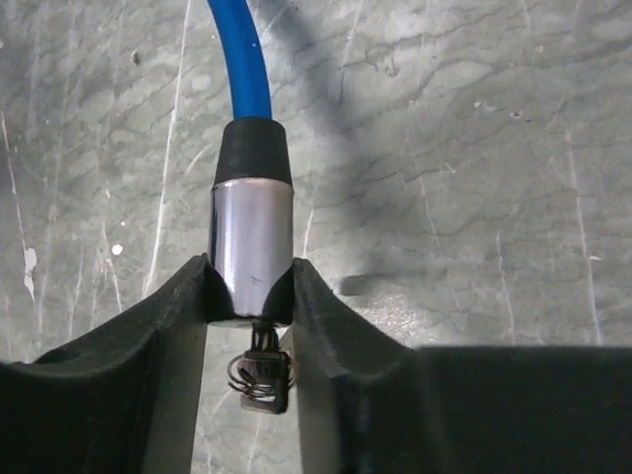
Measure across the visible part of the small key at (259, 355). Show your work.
Physical size ≈ 2.4 cm
Edges: (259, 322), (259, 410)
Apparent size = 410 - 322 = 88 px
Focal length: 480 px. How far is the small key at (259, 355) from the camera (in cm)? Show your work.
Depth = focal length × physical size / apparent size = 480 × 2.4 / 88 = 13.1 cm
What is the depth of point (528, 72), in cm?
13.8
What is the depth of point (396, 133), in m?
0.161
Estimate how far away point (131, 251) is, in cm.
23.9
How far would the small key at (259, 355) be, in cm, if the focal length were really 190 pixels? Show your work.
Depth = focal length × physical size / apparent size = 190 × 2.4 / 88 = 5.2 cm
